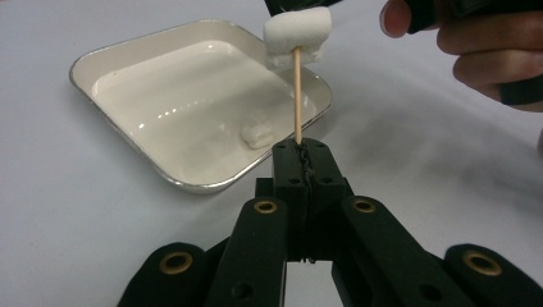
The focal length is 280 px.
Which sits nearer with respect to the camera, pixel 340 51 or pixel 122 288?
pixel 122 288

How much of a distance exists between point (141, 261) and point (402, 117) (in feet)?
0.768

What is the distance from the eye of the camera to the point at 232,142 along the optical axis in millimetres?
193

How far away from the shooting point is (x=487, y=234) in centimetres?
18.6

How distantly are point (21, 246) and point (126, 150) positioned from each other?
69 mm

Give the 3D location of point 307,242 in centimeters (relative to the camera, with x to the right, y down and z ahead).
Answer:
(1.1, 2.6, 8.1)

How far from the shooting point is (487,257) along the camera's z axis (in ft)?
0.184

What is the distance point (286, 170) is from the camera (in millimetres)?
87

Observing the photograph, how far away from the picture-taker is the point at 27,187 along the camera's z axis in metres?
0.149

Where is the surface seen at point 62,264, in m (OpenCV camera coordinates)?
(-0.098, 0.052, 0.129)

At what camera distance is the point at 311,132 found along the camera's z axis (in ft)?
0.709

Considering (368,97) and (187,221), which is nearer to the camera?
(187,221)

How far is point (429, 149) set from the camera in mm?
230

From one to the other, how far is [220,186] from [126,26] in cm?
20.8

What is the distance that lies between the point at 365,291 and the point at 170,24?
0.965ft

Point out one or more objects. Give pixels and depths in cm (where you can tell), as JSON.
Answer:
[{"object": "wooden skewer", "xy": [296, 96]}, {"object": "tray", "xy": [128, 58], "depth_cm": 21.8}, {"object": "white marshmallow", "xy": [297, 35], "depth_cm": 10.8}]

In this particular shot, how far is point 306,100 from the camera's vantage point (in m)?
0.234

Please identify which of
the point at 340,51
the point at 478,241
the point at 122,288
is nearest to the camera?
the point at 122,288
